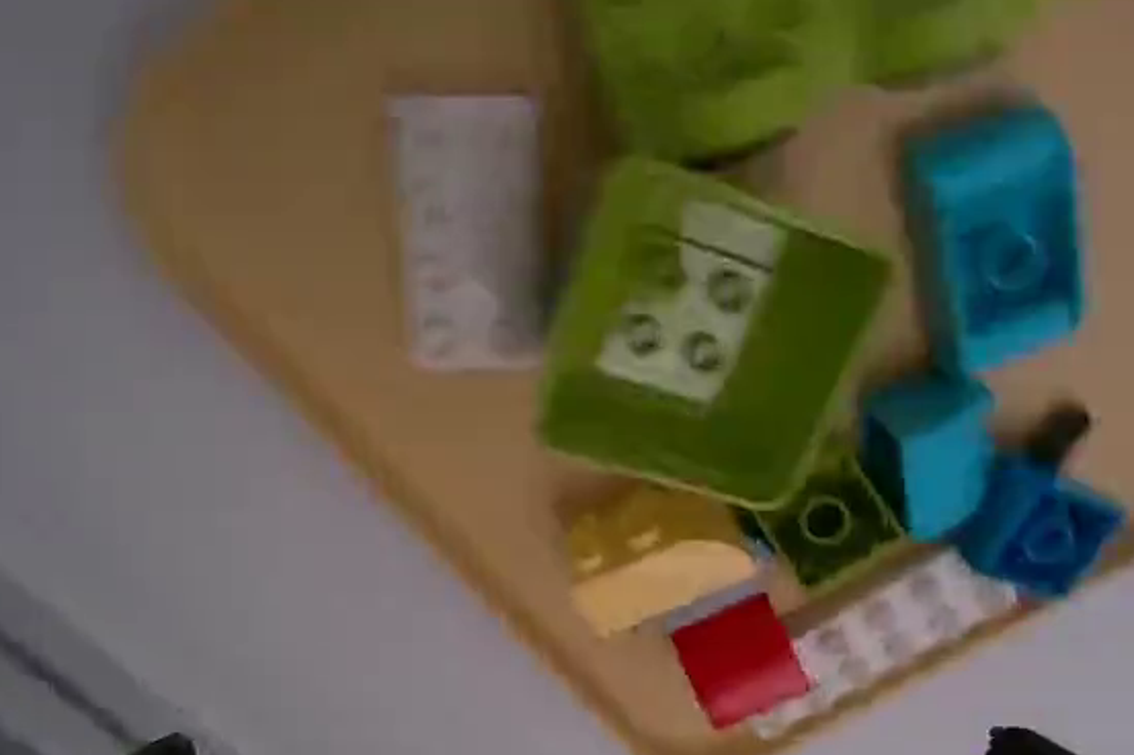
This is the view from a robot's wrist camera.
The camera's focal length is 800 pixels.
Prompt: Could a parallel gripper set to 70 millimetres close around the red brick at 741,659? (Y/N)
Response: Y.

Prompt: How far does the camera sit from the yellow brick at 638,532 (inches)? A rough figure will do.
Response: About 8 inches from the camera.

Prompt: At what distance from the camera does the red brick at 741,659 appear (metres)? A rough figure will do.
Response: I'd estimate 0.24 metres.

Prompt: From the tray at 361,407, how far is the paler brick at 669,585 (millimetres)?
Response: The distance is about 96 millimetres.

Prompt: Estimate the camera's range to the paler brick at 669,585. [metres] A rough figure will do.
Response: 0.22 metres.

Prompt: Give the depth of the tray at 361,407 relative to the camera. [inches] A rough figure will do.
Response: I'd estimate 9 inches.

